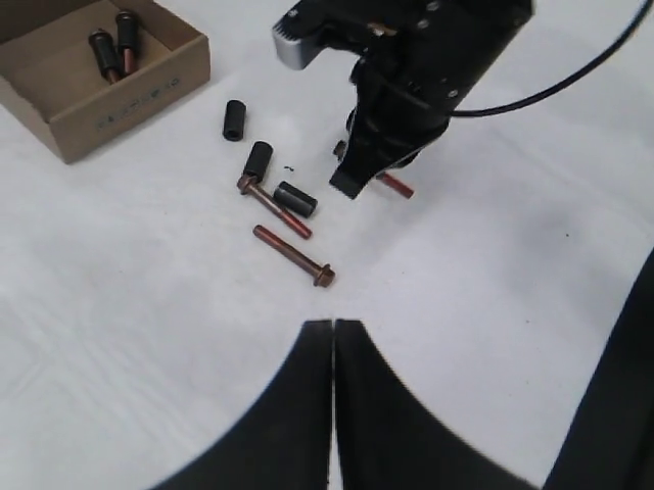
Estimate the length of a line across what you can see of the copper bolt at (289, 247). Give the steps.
True span ≈ 7.0 cm
Endpoints: (264, 226), (331, 283)
Span in the image = √((331 − 264)² + (283 − 226)²) = 88 px
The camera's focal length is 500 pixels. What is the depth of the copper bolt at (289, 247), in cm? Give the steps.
Depth = focal length × true span ÷ span in the image = 500 × 7.0 ÷ 88 = 39.8 cm
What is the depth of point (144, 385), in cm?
33.0
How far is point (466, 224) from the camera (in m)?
0.44
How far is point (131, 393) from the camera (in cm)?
32.6
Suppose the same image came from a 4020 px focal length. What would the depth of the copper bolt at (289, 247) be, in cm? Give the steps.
Depth = focal length × true span ÷ span in the image = 4020 × 7.0 ÷ 88 = 319.8 cm
